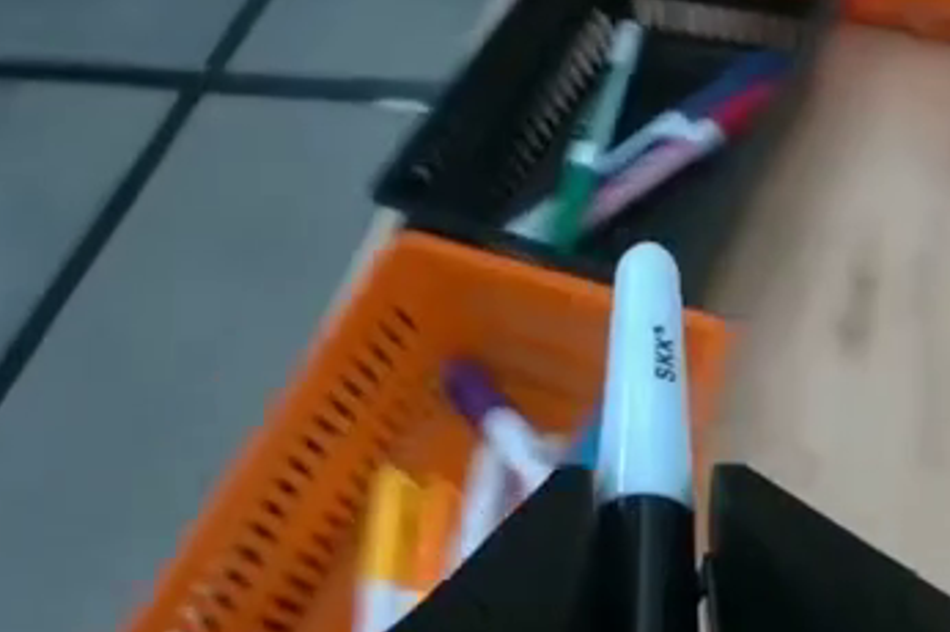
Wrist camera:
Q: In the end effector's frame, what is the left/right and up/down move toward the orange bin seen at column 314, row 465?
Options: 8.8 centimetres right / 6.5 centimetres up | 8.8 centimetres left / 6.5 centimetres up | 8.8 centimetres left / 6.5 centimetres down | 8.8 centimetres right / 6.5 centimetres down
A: 8.8 centimetres left / 6.5 centimetres down
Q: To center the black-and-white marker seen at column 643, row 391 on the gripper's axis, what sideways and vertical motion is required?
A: 0.2 centimetres left / 1.5 centimetres up.
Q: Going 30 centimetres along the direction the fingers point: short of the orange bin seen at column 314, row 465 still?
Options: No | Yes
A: No
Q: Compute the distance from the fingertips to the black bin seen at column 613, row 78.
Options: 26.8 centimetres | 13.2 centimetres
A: 26.8 centimetres
